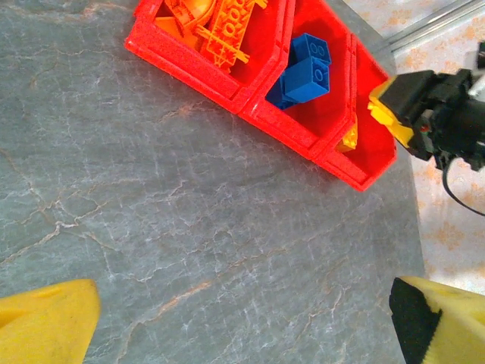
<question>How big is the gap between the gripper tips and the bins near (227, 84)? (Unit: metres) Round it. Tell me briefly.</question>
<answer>0.23 metres from the fingertips.</answer>
